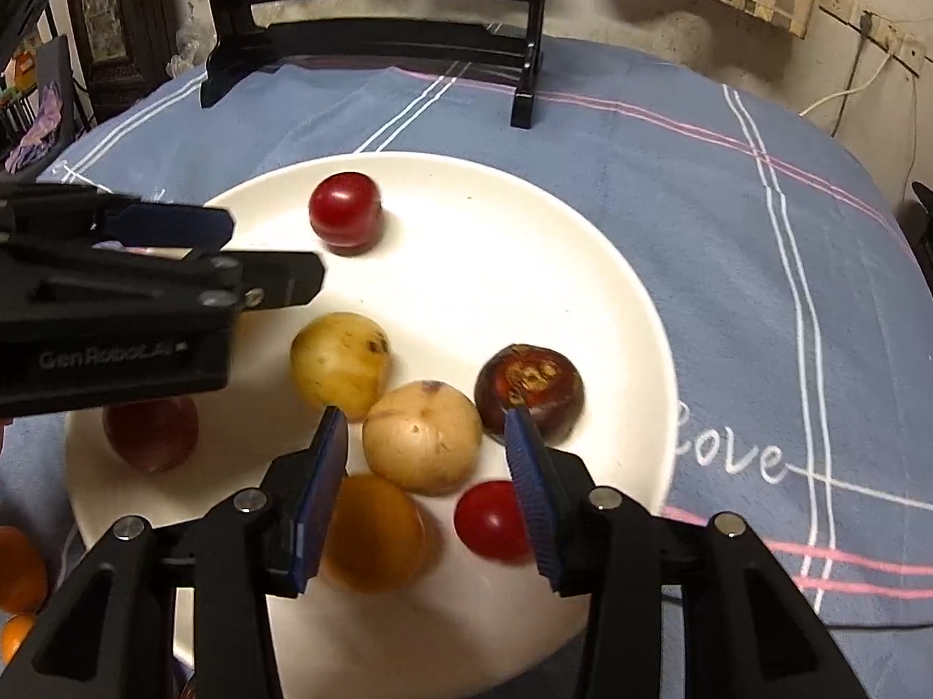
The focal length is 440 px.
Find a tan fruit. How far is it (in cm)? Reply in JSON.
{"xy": [423, 439], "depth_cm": 13.3}
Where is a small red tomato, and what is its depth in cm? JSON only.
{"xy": [492, 521], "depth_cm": 12.0}
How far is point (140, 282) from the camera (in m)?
0.07
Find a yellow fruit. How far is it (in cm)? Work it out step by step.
Location: (341, 365)
Opposite edges: (291, 343), (388, 381)
Span in the image = √((388 - 291)² + (381 - 343)²) = 104 px
True span ≈ 4.0 cm
Depth = focal length · true span / span in the image = 440 · 4.0 / 104 = 16.9 cm
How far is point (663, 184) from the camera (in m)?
0.26
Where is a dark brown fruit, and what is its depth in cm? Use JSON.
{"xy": [529, 389], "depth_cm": 15.0}
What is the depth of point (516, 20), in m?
0.84
